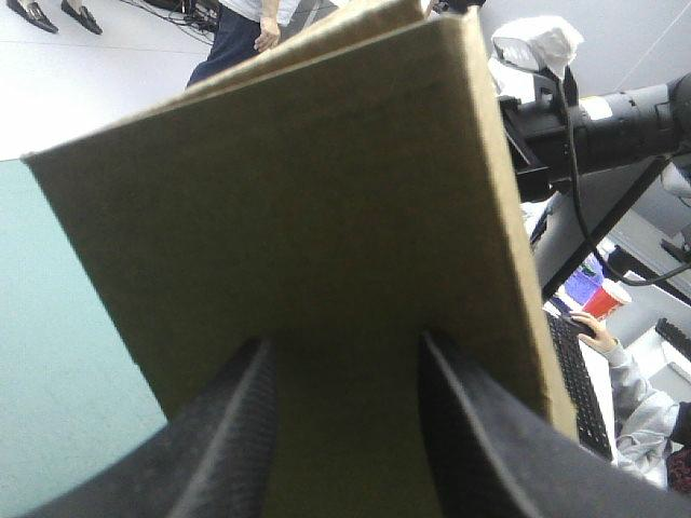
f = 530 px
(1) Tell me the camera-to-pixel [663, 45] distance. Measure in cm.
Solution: 271.7
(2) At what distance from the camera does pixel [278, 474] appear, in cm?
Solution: 14.1
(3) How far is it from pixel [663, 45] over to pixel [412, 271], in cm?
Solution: 320.6
